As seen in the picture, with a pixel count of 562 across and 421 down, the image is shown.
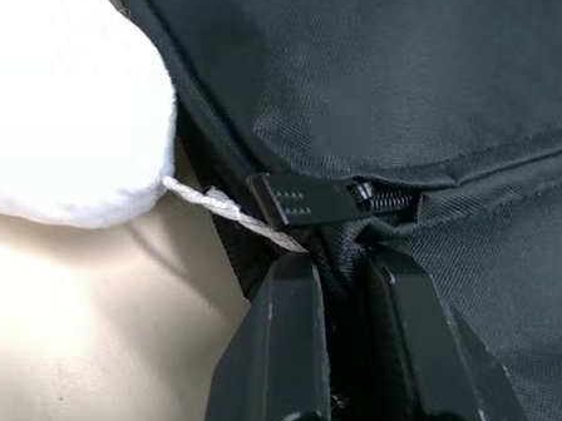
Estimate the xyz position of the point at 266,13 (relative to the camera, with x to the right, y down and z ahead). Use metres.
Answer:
(-0.004, -0.049, 0.124)

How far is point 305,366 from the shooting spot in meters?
0.063

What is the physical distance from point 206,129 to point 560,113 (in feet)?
0.308

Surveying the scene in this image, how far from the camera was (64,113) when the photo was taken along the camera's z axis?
10.1 cm

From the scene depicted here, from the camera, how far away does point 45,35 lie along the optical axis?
10.8 centimetres

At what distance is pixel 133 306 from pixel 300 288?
0.048 m

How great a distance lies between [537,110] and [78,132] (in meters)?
0.112

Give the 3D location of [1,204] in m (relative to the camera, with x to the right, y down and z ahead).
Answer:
(-0.055, -0.001, 0.098)

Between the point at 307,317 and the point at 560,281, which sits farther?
the point at 560,281

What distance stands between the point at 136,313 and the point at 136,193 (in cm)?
2.6

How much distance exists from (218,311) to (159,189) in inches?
1.19

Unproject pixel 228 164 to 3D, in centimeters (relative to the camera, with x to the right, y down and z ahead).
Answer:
(-1.1, -0.9, 10.3)

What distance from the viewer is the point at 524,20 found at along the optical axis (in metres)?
0.153

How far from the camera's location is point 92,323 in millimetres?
104

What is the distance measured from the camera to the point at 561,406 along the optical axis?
0.099 metres

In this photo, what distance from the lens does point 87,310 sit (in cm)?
10.5

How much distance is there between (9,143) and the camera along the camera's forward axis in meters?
0.097

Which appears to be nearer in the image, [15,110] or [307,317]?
[307,317]

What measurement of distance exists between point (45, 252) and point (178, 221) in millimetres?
30

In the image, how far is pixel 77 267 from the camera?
109 millimetres
